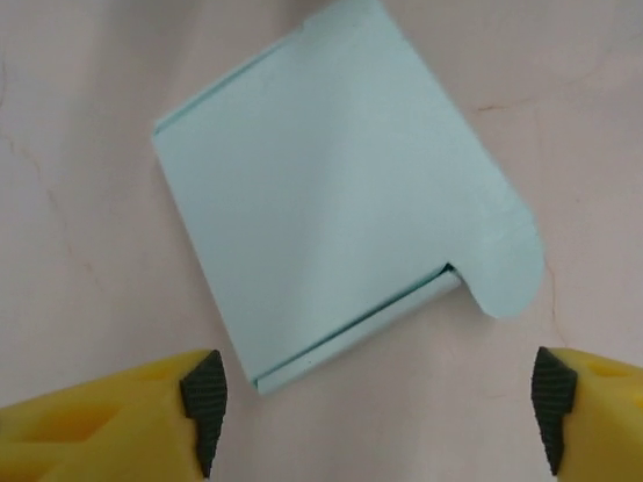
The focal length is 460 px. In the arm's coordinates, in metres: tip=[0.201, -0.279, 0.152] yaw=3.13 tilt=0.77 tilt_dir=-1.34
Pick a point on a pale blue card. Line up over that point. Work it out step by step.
Pale blue card: at (339, 194)
Spot straight below the gripper: (446, 354)
Offset right in the picture ≈ -0.041 m
Offset up in the picture ≈ 0.072 m
Picture right, in the arm's axes = (cos(yaw), sin(yaw)) = (cos(3.13), sin(3.13)) = (-1.000, 0.012)
Picture up, in the arm's axes = (-sin(yaw), cos(yaw)) = (-0.012, -1.000)
Move = offset right · picture right + offset up · picture up = -0.041 · (-1.000, 0.012) + 0.072 · (-0.012, -1.000) = (0.040, -0.072) m
Target = tip + move = (0.201, -0.279) + (0.040, -0.072) = (0.241, -0.351) m
Distance to move = √(0.040² + (-0.072)²) = 0.082 m
Lined up before moving (within 0.02 m)? 0.082 ≥ 0.02, so no
